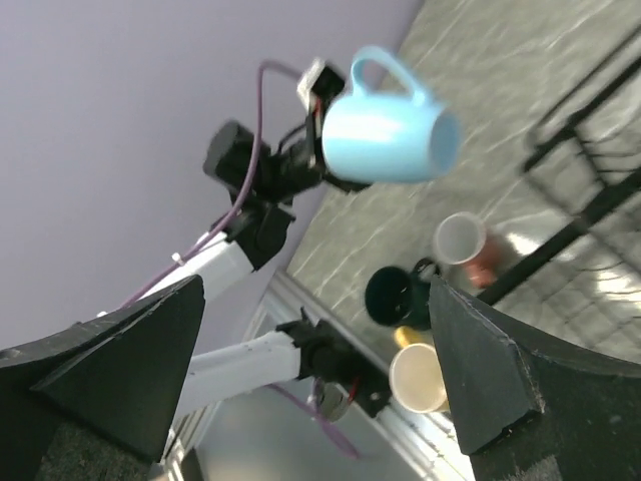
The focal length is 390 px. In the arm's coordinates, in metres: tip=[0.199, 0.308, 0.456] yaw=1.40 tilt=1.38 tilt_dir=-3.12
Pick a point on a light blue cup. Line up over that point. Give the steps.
Light blue cup: pixel (385, 130)
Where the gripper would land: (598, 374)
Error right in the image ~ -0.044 m
Error up in the image ~ 0.171 m
Image right, in the arm's axes = (cos(yaw), sin(yaw)) = (cos(1.40), sin(1.40)) = (0.170, 0.985)
Image up, in the arm's axes = (-sin(yaw), cos(yaw)) = (-0.985, 0.170)
Move = error right * image right + error up * image up = -0.044 * (0.170, 0.985) + 0.171 * (-0.985, 0.170) = (-0.176, -0.014) m
Target = tip + move = (0.199, 0.308) + (-0.176, -0.014) = (0.023, 0.294) m
Length of the move = sqrt((-0.176)**2 + (-0.014)**2) = 0.177 m
Already lined up (within 0.02 m)? 0.177 >= 0.02, so no
